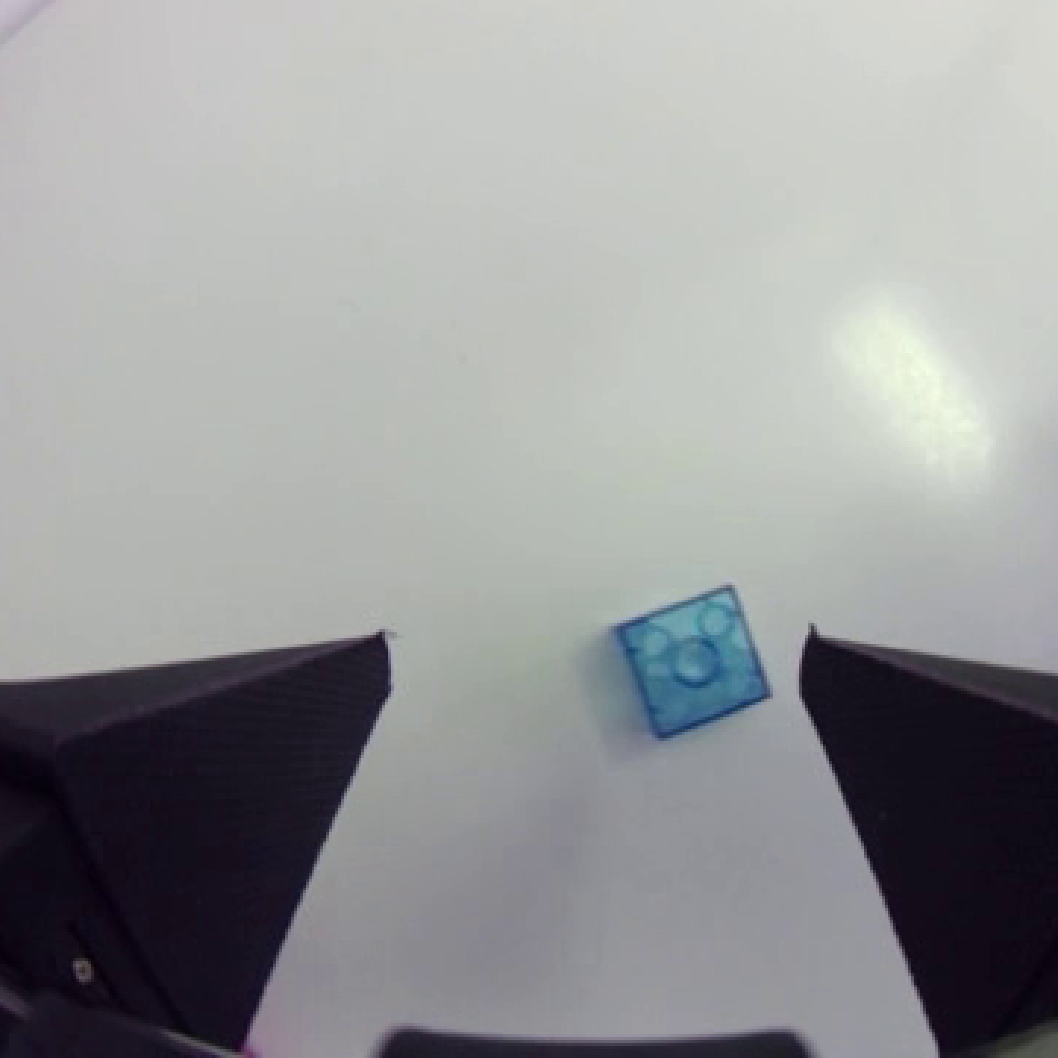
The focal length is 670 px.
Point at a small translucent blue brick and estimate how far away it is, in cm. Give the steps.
Position in the image: (689, 645)
Endpoints: (638, 682), (751, 641)
Apparent span = √((751 - 638)² + (682 - 641)²) = 120 px
Actual span ≈ 3.0 cm
Depth = focal length · actual span / apparent span = 670 · 3.0 / 120 = 16.8 cm
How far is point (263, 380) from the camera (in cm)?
19.6
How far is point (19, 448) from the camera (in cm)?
19.3
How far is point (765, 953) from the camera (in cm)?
15.7
